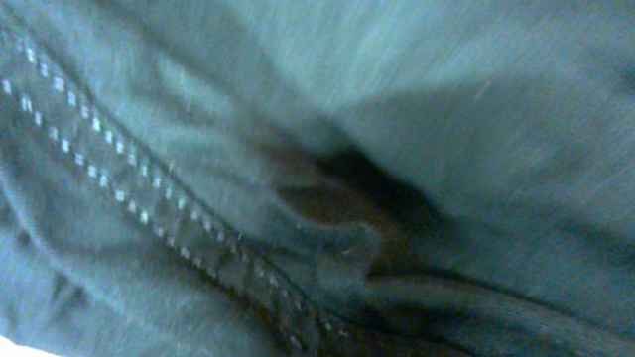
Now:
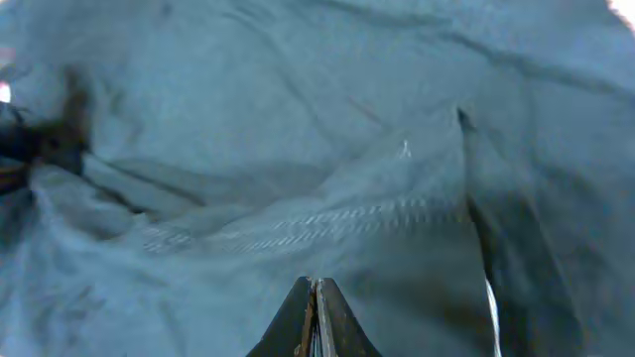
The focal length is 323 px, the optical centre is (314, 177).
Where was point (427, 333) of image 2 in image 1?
out of view
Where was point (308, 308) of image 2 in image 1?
on the gripper
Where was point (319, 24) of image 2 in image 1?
out of view
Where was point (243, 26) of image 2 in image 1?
out of view
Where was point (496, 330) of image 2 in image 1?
out of view
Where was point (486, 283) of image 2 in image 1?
out of view
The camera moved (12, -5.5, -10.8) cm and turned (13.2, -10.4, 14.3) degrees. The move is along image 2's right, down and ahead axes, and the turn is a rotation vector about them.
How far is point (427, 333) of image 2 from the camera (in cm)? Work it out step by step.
Match in image 1: out of view, so can't triangulate
Depth by eye ≈ 14.9 cm
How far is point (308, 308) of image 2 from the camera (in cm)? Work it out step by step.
Match in image 1: it moves with the camera, so can't triangulate
Depth by eye ≈ 7.5 cm
